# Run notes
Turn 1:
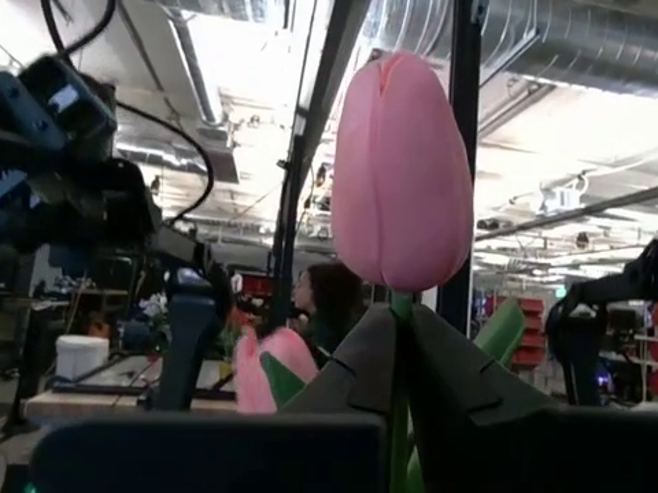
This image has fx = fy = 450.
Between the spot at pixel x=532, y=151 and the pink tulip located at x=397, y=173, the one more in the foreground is the pink tulip located at x=397, y=173.
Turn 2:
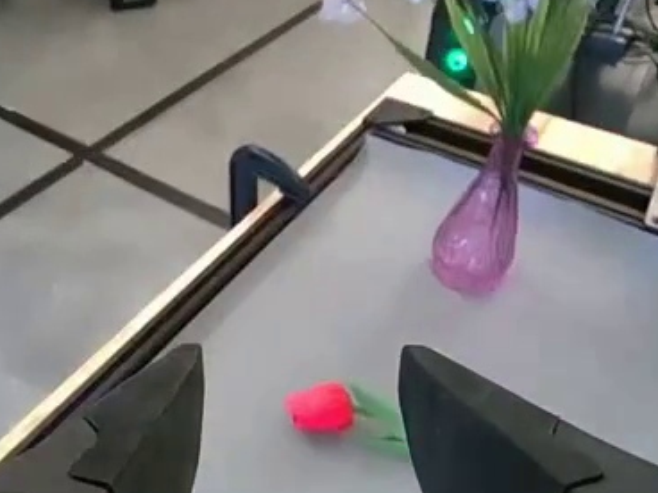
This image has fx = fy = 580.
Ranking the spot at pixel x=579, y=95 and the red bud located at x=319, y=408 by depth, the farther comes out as the spot at pixel x=579, y=95.
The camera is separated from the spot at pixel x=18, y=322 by 1.6 metres.
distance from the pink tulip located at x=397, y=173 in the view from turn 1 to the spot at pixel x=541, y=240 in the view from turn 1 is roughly 5.9 metres
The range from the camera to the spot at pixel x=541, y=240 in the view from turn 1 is 5.4 metres.
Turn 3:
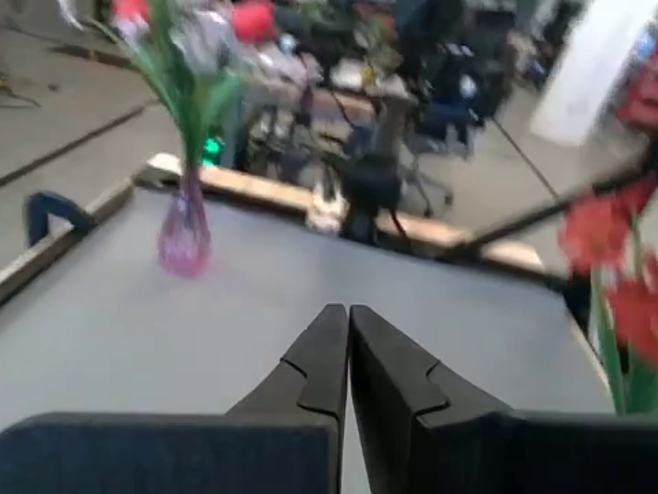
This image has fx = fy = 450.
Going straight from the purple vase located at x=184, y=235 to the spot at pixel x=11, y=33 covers 6.1 metres.
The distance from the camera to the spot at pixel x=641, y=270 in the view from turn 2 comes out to 0.5 metres.
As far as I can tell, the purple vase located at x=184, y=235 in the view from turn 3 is 0.6 metres from the camera.
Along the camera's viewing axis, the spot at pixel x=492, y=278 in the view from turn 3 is 0.7 metres out.
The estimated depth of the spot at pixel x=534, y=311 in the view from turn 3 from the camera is 0.7 metres.
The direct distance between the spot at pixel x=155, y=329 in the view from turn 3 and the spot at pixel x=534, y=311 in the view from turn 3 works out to 0.5 metres.
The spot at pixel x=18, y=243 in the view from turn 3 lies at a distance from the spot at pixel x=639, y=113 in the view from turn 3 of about 6.3 metres.
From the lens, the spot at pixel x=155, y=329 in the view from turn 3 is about 0.5 metres away.
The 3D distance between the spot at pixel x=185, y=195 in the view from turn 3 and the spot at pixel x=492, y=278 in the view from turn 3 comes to 0.5 metres.
